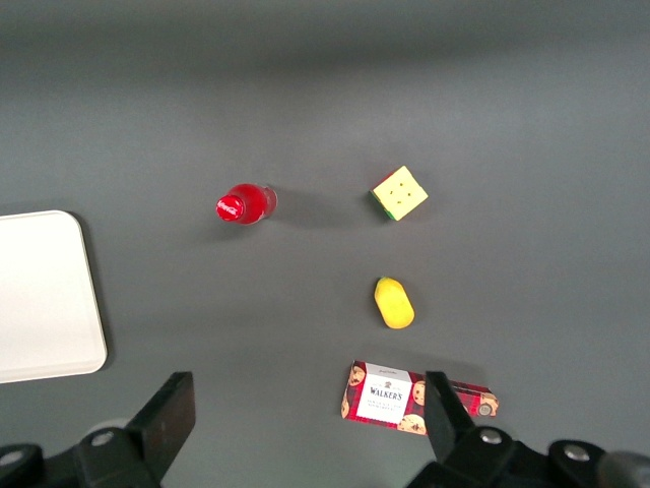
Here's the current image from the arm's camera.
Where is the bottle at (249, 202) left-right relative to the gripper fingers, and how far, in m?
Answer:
0.087 meters left.
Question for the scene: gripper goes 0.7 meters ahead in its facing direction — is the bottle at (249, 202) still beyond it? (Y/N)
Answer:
N.
